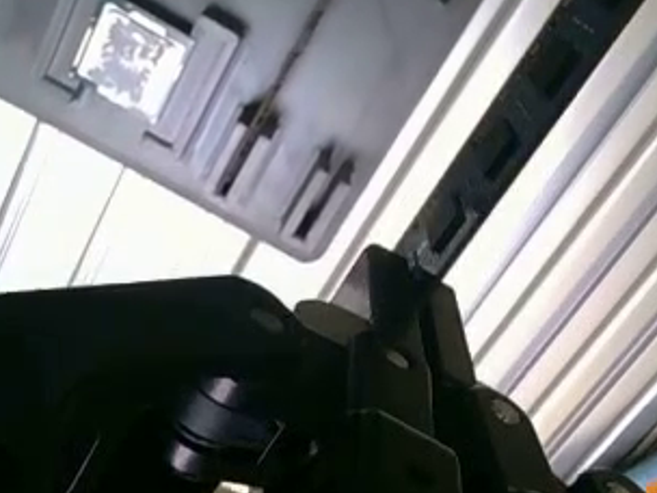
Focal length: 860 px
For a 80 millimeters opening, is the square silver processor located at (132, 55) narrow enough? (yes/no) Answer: yes
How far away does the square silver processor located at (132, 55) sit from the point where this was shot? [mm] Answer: It's 321 millimeters away.
